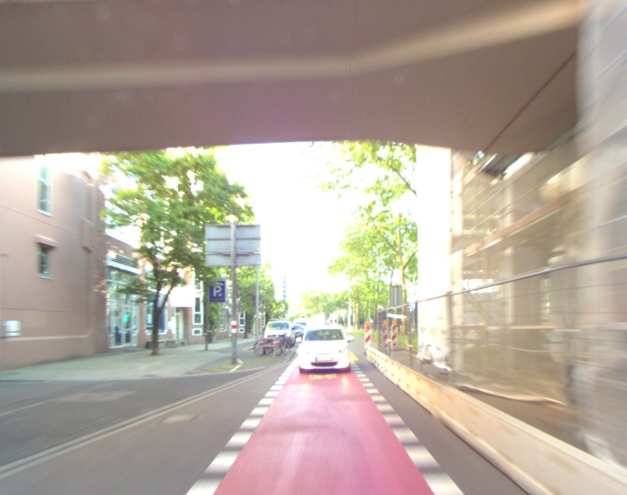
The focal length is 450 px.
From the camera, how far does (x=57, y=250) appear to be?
18.9 metres

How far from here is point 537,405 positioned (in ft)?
25.4

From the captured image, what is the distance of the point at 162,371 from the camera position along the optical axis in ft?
51.3

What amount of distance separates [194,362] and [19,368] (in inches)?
244

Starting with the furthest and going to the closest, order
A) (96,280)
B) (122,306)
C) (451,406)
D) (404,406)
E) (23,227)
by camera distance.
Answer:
(122,306) > (96,280) > (23,227) > (404,406) > (451,406)

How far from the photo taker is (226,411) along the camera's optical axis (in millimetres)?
8478

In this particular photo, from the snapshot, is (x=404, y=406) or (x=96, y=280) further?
(x=96, y=280)

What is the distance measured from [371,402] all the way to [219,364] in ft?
35.1

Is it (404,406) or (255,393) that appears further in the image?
(255,393)

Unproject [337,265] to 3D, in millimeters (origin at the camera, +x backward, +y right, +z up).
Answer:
(-62629, 3396, -2669)

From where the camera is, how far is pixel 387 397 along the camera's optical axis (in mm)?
9253

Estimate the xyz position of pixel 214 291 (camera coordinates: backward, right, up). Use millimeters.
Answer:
(-26468, -5803, -2673)

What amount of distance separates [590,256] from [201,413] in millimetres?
6877

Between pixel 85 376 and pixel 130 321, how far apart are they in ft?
38.0

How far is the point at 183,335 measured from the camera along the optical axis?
3414 cm

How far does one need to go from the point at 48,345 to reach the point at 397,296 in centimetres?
2175

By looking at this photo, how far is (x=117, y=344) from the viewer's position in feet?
77.0

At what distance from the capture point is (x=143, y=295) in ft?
72.3

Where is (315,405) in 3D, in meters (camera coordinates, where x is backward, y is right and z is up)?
(-8.53, 0.05, -3.14)

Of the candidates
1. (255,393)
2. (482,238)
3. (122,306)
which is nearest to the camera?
(482,238)

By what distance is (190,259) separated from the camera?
23257 mm

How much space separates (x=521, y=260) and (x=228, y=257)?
35.2ft

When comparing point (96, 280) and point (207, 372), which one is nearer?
point (207, 372)
